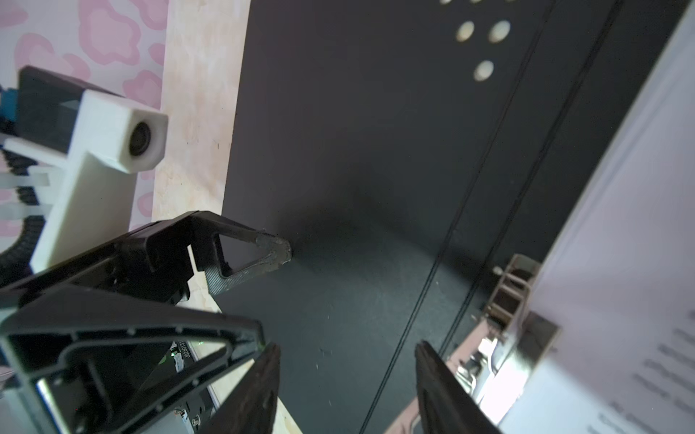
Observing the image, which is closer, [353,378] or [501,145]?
[501,145]

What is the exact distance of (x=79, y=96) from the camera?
0.354ft

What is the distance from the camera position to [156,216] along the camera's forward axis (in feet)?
1.482

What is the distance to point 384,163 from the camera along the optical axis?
0.474ft

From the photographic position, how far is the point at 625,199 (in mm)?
83

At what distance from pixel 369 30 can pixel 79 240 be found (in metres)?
0.190

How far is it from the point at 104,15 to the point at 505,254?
2.019 ft

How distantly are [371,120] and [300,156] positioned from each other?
6.7cm

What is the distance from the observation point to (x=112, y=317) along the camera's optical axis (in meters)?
0.090

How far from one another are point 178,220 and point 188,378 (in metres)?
0.112

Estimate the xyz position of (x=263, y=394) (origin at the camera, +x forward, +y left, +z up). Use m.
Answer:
(0.076, 0.025, -0.052)

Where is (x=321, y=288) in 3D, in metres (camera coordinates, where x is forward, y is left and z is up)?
(0.183, 0.018, -0.050)

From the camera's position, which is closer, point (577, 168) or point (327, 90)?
point (577, 168)

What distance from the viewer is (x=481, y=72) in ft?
0.363

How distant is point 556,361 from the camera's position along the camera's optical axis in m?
0.096

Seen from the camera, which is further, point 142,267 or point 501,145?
point 142,267

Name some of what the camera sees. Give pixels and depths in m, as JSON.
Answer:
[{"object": "metal spine clip", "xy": [508, 293], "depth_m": 0.105}]

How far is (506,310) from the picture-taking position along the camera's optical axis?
10.6cm
